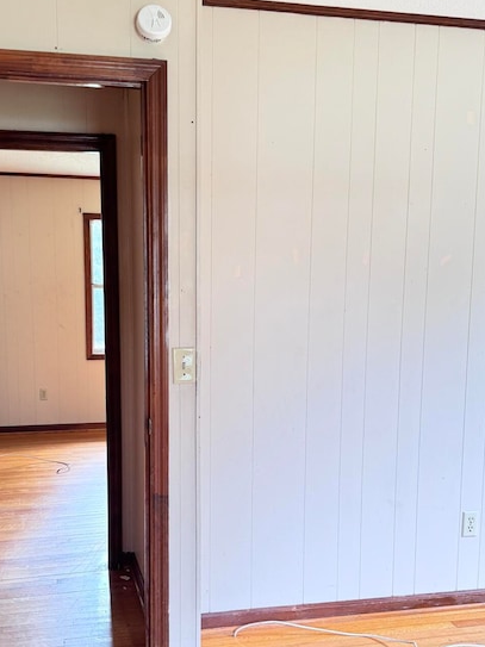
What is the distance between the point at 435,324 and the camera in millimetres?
2819

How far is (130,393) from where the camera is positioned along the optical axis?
3.10m

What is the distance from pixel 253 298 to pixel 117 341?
0.93 meters

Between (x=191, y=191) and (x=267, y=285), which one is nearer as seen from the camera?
(x=191, y=191)

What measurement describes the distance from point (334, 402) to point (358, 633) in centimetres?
99

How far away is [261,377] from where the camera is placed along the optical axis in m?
2.59

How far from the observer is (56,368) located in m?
6.39

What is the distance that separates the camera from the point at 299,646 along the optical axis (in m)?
2.48

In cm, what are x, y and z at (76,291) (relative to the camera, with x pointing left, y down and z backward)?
(172, -33, -646)

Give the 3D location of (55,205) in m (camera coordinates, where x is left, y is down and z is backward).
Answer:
(1.89, -1.18, -6.36)

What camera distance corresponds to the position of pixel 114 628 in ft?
8.36

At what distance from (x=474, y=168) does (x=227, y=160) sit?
3.60 ft

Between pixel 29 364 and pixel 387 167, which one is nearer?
pixel 387 167

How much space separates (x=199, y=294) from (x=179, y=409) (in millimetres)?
430

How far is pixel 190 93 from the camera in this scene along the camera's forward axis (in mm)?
2191

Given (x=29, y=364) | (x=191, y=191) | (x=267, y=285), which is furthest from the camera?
(x=29, y=364)

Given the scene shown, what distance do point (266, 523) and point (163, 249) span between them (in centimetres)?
125

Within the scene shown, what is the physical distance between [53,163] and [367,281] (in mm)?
4051

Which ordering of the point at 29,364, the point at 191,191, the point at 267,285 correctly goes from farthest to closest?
the point at 29,364
the point at 267,285
the point at 191,191

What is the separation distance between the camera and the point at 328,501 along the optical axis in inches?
106

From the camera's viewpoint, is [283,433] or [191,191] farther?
[283,433]

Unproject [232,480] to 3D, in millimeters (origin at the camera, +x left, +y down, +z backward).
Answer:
(40, 652, -2561)

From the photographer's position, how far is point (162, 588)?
216cm
